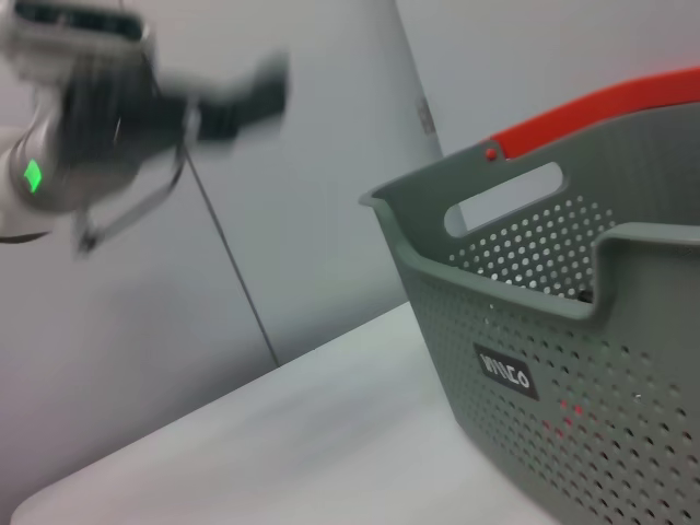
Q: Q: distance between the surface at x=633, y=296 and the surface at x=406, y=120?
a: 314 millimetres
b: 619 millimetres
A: b
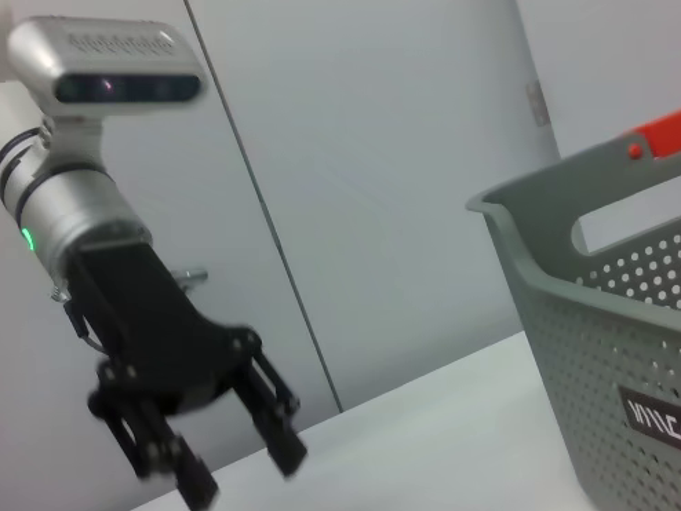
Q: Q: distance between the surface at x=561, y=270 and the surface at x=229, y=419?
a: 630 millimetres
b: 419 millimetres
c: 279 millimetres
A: b
